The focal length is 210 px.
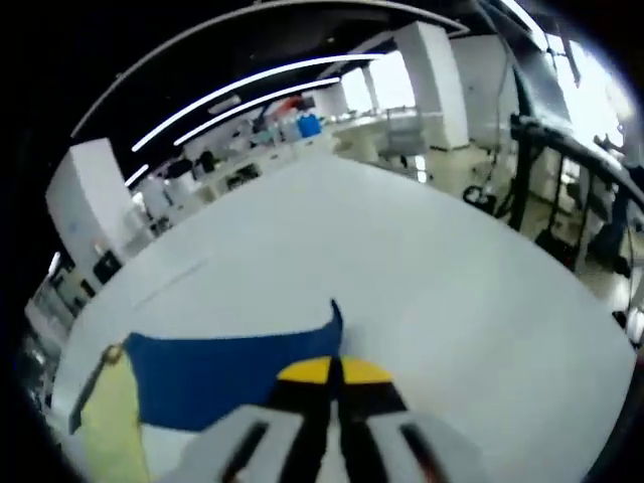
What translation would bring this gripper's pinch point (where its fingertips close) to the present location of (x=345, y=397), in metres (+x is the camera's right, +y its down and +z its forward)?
(-0.005, 0.002, -0.053)

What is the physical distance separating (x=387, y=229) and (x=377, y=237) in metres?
0.02

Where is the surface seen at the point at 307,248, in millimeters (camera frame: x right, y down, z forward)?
(-35, -17, 309)

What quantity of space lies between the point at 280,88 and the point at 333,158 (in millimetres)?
6329

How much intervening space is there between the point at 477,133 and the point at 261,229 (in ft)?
15.35

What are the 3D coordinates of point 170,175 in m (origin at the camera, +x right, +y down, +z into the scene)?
(-3.120, -1.640, 2.968)

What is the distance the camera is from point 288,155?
2057 millimetres

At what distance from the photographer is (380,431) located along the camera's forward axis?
0.05 m

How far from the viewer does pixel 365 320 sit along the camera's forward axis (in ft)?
0.61

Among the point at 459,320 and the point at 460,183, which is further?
the point at 460,183

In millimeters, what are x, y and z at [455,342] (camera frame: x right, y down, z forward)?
(101, 67, 141)

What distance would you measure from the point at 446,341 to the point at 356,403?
11.2 centimetres

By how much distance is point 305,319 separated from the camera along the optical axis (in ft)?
0.69

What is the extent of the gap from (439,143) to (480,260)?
400.1cm

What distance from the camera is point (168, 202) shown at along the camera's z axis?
71.12 inches

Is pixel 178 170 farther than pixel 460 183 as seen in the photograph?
Yes

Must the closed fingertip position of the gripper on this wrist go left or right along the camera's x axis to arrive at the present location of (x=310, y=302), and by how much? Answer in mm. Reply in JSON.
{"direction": "left", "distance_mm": 34}

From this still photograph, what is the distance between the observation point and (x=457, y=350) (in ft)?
0.45

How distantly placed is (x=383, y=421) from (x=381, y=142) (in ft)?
9.33

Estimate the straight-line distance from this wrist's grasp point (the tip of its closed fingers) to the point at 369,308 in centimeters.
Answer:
7.4

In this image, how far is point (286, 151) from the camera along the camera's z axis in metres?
2.03

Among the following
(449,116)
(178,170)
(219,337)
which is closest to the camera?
(219,337)

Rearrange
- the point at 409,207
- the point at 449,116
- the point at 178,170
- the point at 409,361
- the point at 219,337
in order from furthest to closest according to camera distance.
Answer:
the point at 178,170 → the point at 449,116 → the point at 409,207 → the point at 219,337 → the point at 409,361

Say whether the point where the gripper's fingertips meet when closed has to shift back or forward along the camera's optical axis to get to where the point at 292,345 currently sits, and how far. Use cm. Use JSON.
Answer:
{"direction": "forward", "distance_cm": 5.7}

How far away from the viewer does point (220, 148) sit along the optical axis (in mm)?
4857

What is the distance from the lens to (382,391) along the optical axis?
78 mm

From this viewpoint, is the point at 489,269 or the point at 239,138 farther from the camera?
the point at 239,138
